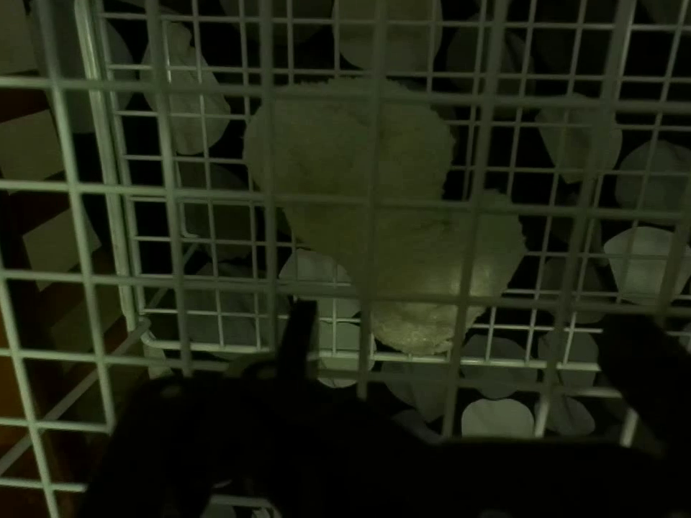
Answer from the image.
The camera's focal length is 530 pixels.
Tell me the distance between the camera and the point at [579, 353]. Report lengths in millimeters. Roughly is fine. 536
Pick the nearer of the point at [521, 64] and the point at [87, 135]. point at [521, 64]
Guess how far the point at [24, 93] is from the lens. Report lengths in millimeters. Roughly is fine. 490
